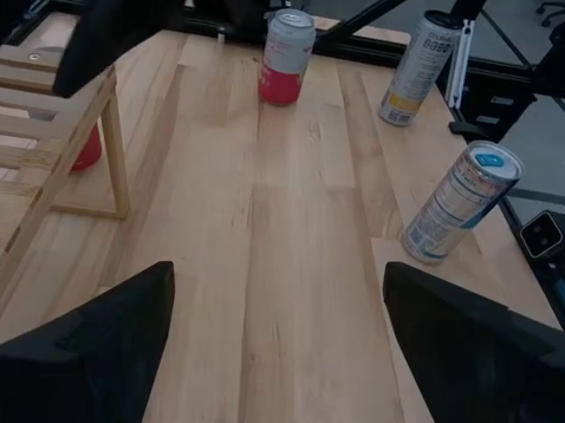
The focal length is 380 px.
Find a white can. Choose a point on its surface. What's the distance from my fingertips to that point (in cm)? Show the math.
Where the fingertips would meet: pixel (286, 283), depth ≈ 11.0 cm
White can: pixel (291, 36), depth ≈ 51.1 cm
Ahead = object depth - fingertip depth = 51.1 - 11.0 = 40.1 cm
Right of the fingertips ≈ 4.4 cm
Down from the fingertips ≈ -26.1 cm
Straight-line distance = √(ahead² + right² + down²) = √(40.1² + 4.4² + (-26.1)²) = 48.0 cm
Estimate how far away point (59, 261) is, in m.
0.364
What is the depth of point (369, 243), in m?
0.439
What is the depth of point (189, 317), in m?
0.347
